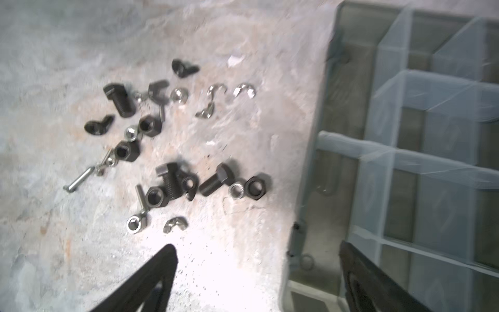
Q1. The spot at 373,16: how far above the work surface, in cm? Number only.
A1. 4.0

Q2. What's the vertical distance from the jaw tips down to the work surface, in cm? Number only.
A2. 11.3

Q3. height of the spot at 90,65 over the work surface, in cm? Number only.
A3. 0.0

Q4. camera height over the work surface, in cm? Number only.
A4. 21.6

